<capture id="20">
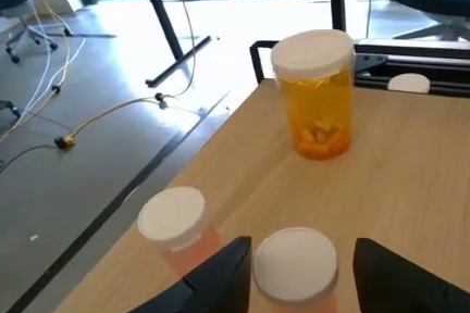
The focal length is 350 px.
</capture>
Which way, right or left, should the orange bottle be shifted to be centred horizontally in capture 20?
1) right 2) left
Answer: 2
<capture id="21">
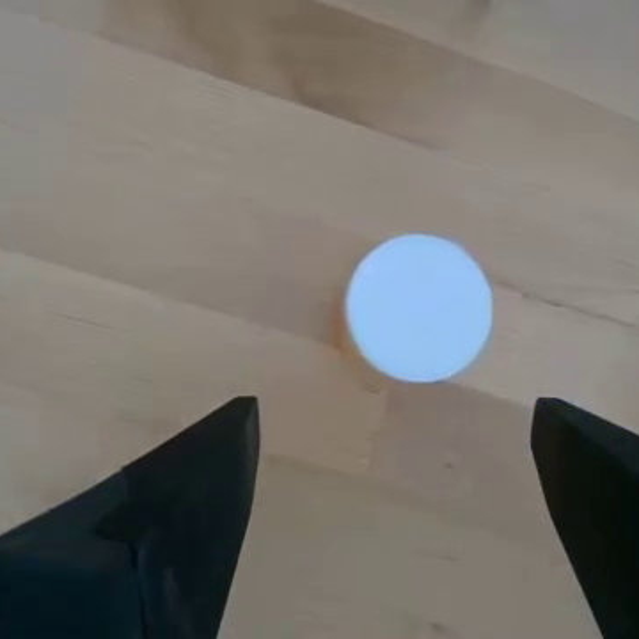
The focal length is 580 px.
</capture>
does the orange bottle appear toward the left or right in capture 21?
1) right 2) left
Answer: 1
